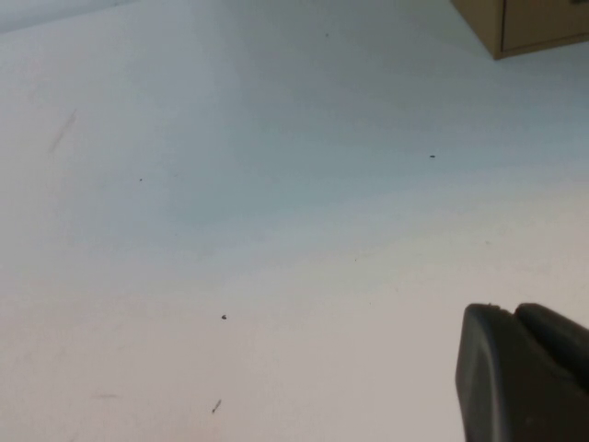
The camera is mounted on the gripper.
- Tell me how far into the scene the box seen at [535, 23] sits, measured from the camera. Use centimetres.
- 40.5 centimetres
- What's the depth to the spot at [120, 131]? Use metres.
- 0.446 metres
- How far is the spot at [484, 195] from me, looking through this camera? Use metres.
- 0.319 metres
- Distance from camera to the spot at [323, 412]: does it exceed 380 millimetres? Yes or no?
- no
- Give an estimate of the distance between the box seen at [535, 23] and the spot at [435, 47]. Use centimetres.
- 7.6 centimetres
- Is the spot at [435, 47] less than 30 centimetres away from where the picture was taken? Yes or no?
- no
